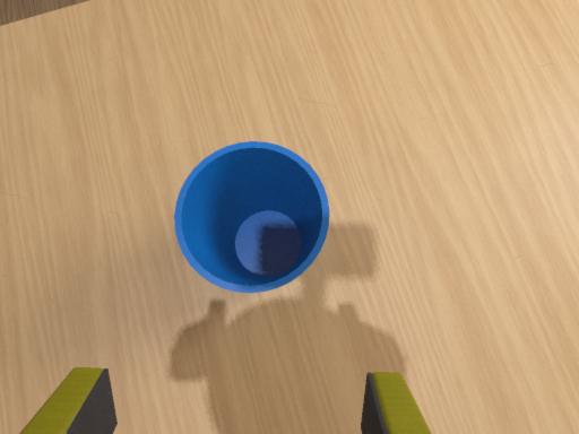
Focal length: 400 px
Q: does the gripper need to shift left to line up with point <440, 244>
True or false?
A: False
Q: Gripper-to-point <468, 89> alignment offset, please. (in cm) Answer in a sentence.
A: You point straight at point <468, 89> after moving 13cm right and 6cm up.
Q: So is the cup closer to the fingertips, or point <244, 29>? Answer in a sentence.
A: Considering the cup and point <244, 29>, the one nearest the gripper tips turns out to be the cup.
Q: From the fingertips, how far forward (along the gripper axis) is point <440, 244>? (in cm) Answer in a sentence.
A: To be level with point <440, 244>, the gripper must still advance 14cm.
